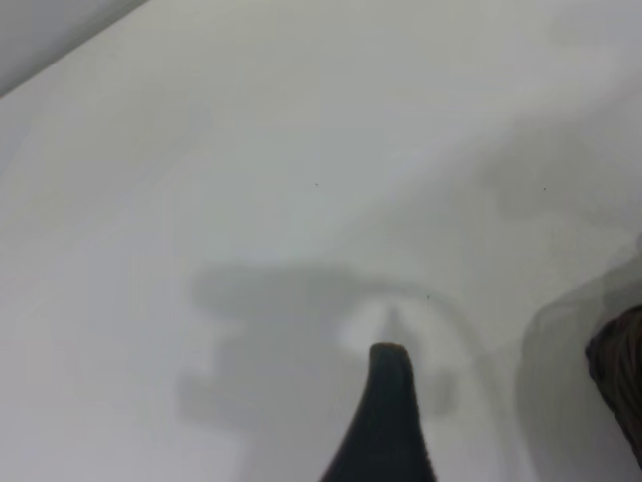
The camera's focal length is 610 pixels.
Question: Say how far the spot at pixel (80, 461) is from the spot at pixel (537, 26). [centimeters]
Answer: about 39.9cm

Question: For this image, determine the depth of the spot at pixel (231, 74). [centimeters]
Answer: about 40.7cm

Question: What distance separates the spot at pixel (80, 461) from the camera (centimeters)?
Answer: about 37.4cm

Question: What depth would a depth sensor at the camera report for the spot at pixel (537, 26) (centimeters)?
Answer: about 40.9cm

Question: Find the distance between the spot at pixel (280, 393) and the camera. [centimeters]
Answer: about 38.0cm

